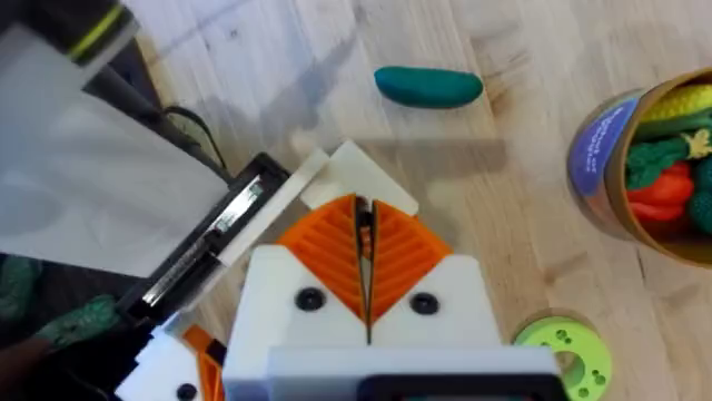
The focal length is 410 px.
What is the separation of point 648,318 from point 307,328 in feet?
1.302

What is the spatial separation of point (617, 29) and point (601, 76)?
0.139ft

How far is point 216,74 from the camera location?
0.374 metres

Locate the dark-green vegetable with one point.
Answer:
(428,86)

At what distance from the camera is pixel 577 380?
375 millimetres

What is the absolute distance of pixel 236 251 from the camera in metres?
0.192

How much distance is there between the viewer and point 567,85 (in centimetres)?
36.5

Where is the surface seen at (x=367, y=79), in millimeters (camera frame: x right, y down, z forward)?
(7, -105, 370)

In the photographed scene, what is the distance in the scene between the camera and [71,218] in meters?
0.144

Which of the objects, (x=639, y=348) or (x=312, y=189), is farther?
(x=639, y=348)

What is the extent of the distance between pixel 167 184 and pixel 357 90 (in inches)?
9.37

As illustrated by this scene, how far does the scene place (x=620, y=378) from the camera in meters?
0.392

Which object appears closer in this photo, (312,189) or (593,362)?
(312,189)

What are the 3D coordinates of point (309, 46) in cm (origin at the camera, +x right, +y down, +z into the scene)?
(-4.6, -13.5, 36.8)

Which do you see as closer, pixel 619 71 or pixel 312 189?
pixel 312 189

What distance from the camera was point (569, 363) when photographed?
389 millimetres

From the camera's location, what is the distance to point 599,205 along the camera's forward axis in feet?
1.066

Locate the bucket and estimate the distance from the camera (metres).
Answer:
(623,156), 0.274 metres

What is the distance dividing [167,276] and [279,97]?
22.6 cm
